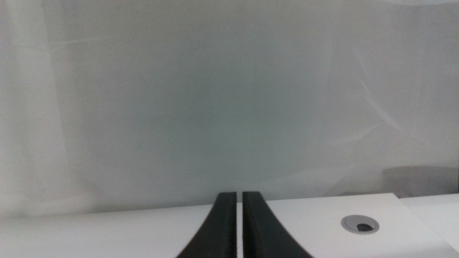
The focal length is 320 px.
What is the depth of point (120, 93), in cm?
55.5
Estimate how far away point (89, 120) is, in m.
0.564
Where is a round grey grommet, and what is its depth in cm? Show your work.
Location: (359, 224)
Edge pixels: (341, 224), (379, 224)
Apparent size = 379 - 341 = 38 px
True size: about 5.7 cm
Distance = focal length * true size / apparent size = 320 * 5.7 / 38 = 48.0 cm
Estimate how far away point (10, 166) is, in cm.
57.7
